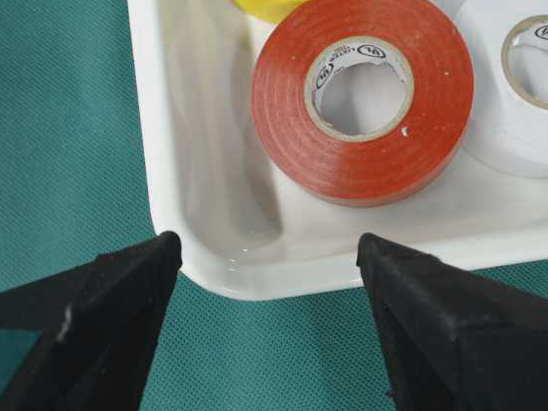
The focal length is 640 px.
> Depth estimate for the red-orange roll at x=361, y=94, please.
It's roughly 9.5 inches from the lens.
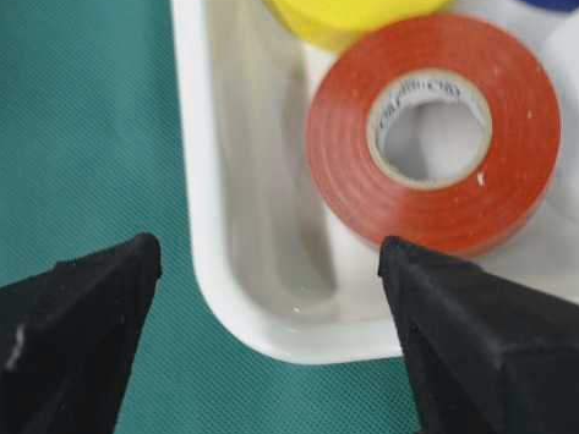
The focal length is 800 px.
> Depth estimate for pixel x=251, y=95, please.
It's roughly 10.4 inches from the lens.
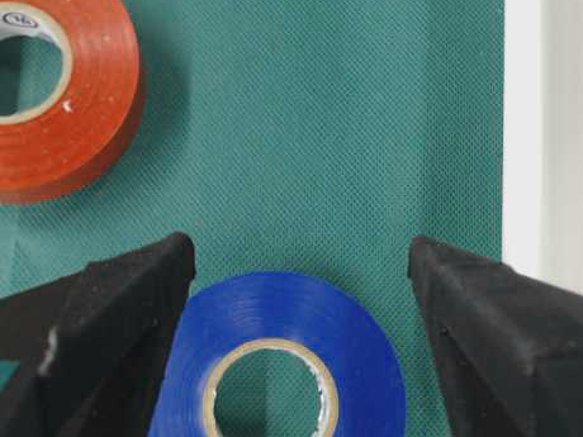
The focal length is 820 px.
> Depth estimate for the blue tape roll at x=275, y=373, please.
It's roughly 9.5 inches from the lens.
